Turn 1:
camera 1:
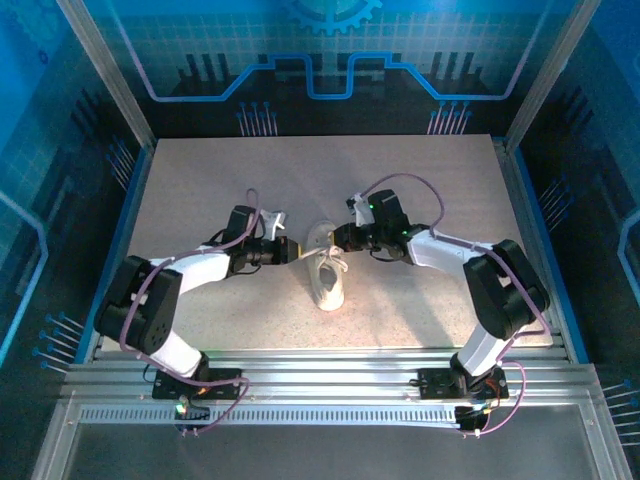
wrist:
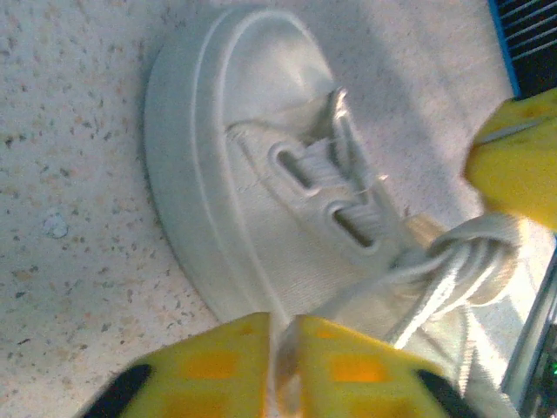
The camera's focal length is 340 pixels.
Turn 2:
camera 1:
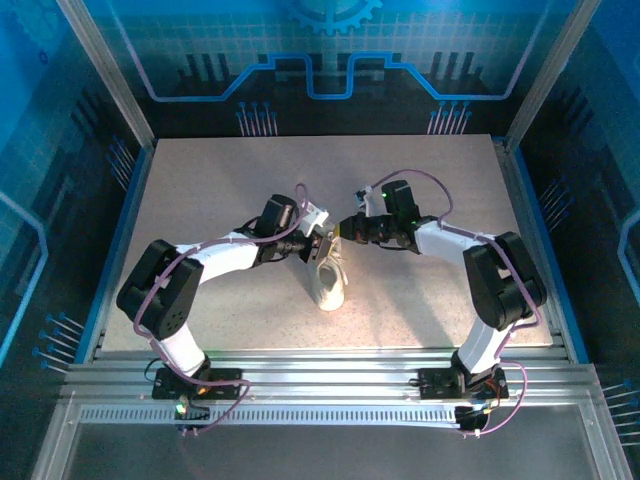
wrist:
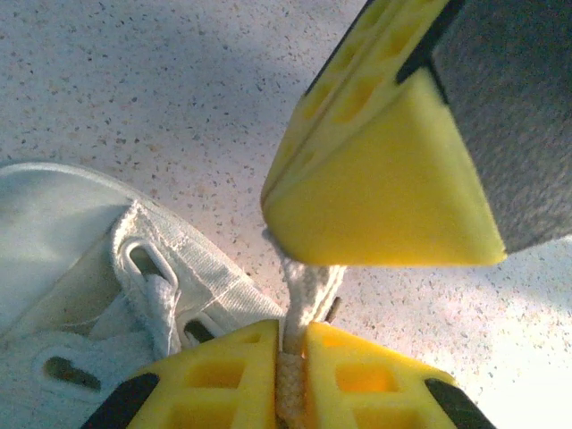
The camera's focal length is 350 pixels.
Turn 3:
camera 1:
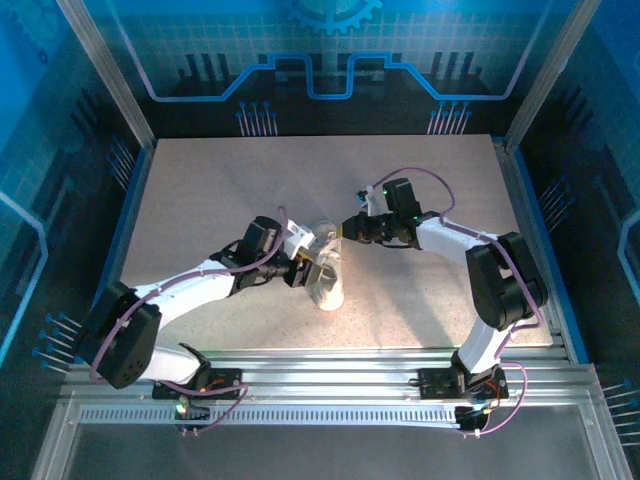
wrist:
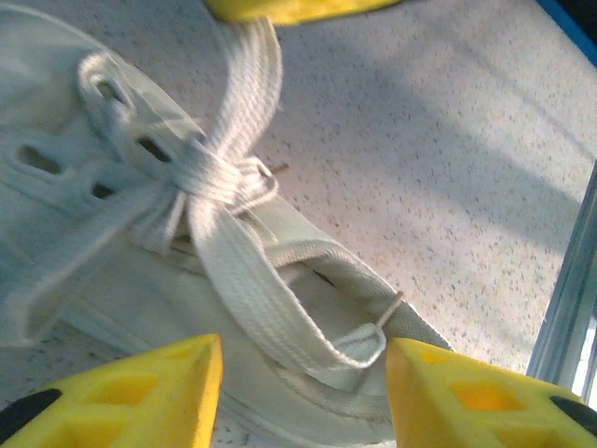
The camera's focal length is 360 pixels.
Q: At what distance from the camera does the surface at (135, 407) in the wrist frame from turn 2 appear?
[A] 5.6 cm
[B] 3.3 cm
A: [A]
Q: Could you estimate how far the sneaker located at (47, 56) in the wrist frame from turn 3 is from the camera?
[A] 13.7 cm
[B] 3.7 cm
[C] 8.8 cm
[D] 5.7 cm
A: [A]
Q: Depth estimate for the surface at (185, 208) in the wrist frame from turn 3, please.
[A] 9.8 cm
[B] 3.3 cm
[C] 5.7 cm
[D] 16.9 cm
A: [A]
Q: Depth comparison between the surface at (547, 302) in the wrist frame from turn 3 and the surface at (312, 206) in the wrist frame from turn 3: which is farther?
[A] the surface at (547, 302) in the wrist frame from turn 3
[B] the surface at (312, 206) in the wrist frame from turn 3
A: [A]
